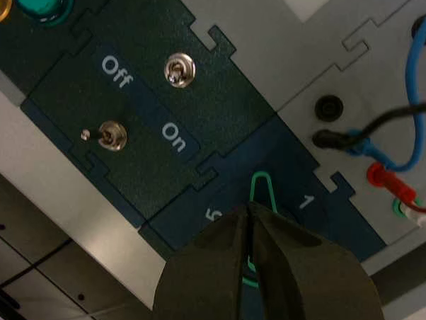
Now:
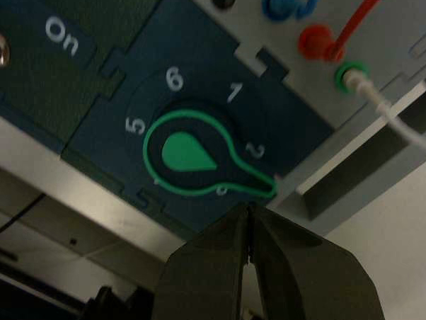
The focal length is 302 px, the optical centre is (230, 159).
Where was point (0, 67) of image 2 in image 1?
[115, 151]
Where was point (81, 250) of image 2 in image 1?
[87, 307]
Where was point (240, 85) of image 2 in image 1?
[312, 197]
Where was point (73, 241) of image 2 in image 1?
[80, 297]
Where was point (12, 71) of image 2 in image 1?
[122, 155]
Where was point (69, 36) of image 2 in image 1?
[180, 138]
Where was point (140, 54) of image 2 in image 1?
[234, 160]
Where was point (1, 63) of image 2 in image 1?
[117, 148]
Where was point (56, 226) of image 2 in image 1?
[68, 278]
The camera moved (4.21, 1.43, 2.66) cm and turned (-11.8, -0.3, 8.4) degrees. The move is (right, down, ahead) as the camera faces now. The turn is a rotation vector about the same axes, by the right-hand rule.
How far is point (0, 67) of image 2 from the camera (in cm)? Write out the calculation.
Same point in image 1: (115, 151)
Lens distortion: small
With the camera's turn undone = (115, 151) rotated by (11.8, 0.3, -8.4) degrees = (110, 105)
Parallax in x = 110 - 0 = 110 px
Pixels from centre = 110 - 230 = -120 px
Depth = (focal length × move right - pixels from centre × move ahead) / parallax = (302 × 4.21 - (-120) × 2.66) / 110 = (1271.42 - (-319.2)) / 110 = 1590.62 / 110 = 14.5 cm
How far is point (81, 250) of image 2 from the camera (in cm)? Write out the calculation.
Same point in image 1: (87, 307)
Lens distortion: small
With the camera's turn undone = (87, 307) rotated by (11.8, 0.3, -8.4) degrees = (117, 253)
Parallax in x = 117 - 81 = 36 px
Pixels from centre = 117 - 230 = -113 px
Depth = (focal length × move right - pixels from centre × move ahead) / parallax = (302 × 4.21 - (-113) × 2.66) / 36 = (1271.42 - (-300.58)) / 36 = 1572 / 36 = 43.7 cm
